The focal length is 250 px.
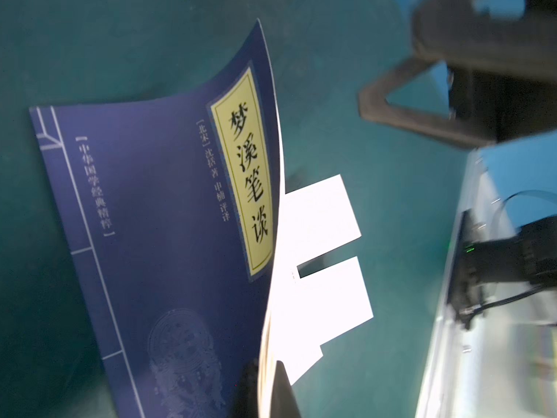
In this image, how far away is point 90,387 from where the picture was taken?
10.8 centimetres

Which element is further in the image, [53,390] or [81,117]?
[81,117]

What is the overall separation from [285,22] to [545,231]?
41.1cm

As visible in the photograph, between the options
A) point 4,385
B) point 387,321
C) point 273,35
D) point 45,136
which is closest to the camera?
point 4,385

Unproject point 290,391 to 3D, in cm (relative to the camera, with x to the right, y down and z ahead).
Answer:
(0.3, 5.1, 7.2)

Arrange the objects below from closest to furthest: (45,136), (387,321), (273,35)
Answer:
1. (45,136)
2. (273,35)
3. (387,321)

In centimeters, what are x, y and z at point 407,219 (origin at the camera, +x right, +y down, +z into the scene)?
(16.6, 1.3, 32.6)

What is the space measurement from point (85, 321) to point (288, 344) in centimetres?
12.6

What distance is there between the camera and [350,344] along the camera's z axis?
0.719 feet

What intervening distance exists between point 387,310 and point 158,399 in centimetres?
22.6

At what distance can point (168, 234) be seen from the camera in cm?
13.5

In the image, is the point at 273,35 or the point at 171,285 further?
the point at 273,35

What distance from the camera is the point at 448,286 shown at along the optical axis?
36.3cm

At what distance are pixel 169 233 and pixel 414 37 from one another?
13.5cm

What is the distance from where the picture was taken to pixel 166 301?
129mm

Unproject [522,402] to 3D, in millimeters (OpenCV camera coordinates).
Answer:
(451, 335, 462)

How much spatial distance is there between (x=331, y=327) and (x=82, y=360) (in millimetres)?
171

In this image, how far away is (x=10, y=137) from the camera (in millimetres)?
109

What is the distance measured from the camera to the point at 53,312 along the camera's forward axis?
0.106 m

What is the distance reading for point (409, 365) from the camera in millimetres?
268

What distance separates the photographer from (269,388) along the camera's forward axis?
71 mm

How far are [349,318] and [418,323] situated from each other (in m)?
0.130

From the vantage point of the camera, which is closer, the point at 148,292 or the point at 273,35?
the point at 148,292
